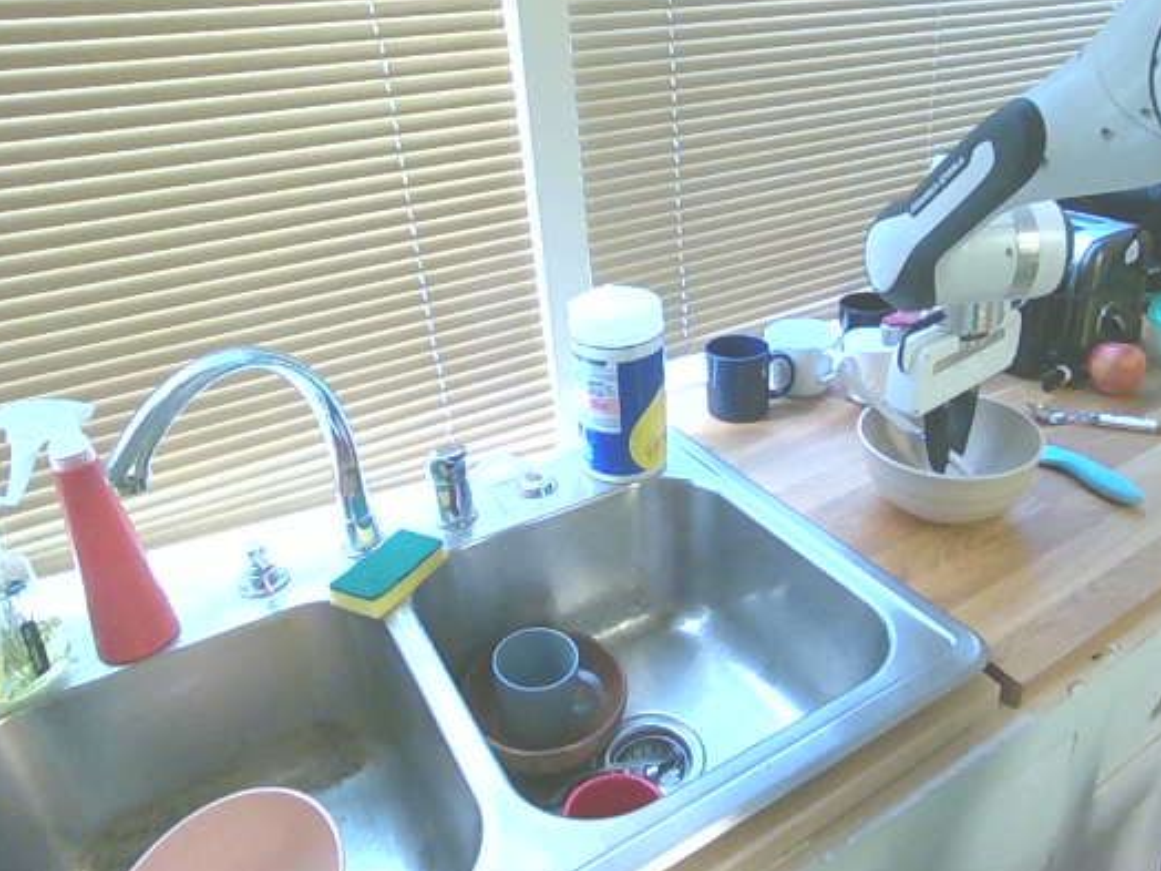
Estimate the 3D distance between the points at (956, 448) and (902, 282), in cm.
31.0
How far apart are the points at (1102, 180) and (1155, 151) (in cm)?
4.2
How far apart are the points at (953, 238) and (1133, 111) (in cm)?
17.1
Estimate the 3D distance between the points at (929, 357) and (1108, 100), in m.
0.353
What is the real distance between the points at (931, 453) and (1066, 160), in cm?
44.0
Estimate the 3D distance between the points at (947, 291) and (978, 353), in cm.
19.6
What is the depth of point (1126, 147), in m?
0.551
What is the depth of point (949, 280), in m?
0.744
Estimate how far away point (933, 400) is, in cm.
88.2
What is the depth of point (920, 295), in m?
0.750
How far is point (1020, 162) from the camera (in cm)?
59.5
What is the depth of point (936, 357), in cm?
86.5
